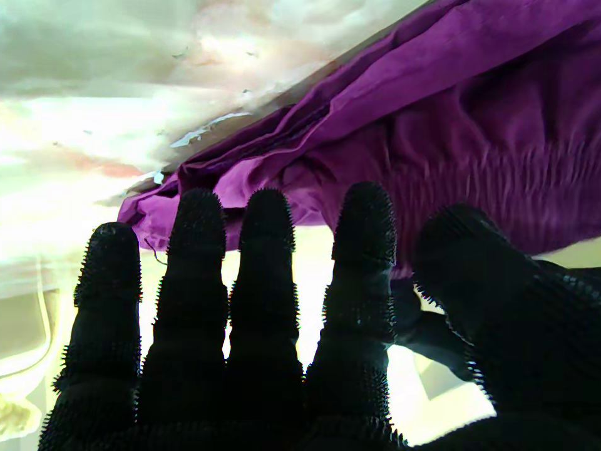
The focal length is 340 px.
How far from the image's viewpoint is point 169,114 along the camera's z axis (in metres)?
0.134

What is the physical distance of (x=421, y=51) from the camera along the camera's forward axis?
5.17 inches

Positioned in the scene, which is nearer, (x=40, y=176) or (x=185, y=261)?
(x=185, y=261)

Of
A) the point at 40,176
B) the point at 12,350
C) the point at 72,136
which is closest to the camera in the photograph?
the point at 72,136

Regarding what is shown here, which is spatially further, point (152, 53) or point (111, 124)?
point (111, 124)

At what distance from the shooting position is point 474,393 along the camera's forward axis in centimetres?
85.1

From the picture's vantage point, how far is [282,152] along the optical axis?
0.531 feet

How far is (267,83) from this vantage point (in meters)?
0.135

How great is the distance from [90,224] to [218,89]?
0.564 ft

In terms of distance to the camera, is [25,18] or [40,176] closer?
[25,18]

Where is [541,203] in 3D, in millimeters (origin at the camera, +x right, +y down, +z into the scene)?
(106, -10, 166)

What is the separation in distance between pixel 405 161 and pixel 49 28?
0.140 metres

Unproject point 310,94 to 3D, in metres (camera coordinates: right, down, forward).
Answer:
(0.003, -0.056, 0.149)

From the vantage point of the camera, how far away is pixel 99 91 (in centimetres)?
10.9

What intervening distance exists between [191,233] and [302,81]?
0.266 feet

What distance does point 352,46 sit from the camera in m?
0.131

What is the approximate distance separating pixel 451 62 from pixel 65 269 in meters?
0.417

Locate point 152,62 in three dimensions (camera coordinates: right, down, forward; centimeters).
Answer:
(-4.7, -5.2, 10.4)

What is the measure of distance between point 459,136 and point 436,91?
0.073 feet

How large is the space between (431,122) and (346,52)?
0.172ft

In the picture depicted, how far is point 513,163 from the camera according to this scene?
15.8 cm

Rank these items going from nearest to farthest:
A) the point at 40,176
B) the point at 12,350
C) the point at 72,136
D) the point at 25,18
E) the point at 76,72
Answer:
the point at 25,18 < the point at 76,72 < the point at 72,136 < the point at 40,176 < the point at 12,350

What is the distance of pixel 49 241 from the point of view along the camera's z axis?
244 millimetres
